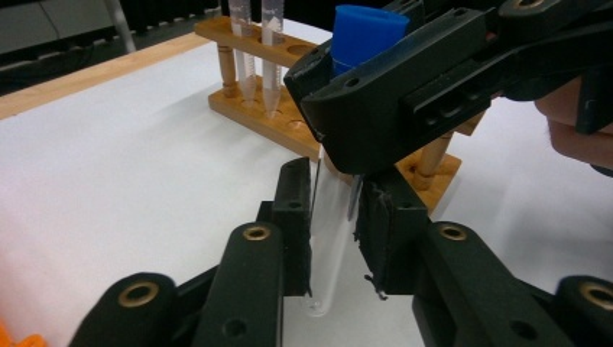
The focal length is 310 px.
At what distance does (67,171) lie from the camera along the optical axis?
25.5 centimetres

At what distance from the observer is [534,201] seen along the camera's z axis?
0.826 feet

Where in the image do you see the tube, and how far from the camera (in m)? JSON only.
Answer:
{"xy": [327, 245], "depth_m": 0.091}

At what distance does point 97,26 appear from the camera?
4.802 feet

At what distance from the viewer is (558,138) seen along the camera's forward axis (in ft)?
0.424

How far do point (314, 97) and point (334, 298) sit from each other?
149mm

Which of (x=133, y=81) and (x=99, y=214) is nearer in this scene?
(x=99, y=214)

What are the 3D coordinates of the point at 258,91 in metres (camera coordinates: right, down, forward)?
(-0.051, -0.086, 0.328)

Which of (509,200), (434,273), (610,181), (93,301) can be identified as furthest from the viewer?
(610,181)

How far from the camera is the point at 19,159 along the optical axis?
26.3 centimetres

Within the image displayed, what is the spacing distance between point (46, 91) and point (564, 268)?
1.785ft

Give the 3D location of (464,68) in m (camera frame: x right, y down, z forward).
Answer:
(0.035, -0.023, 0.068)

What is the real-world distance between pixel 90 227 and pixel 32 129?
0.154 meters

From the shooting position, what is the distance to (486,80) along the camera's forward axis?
69mm

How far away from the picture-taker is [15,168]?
255mm

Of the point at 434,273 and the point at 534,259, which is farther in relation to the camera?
the point at 534,259

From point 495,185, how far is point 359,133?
243mm

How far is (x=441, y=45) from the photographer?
2.56 inches
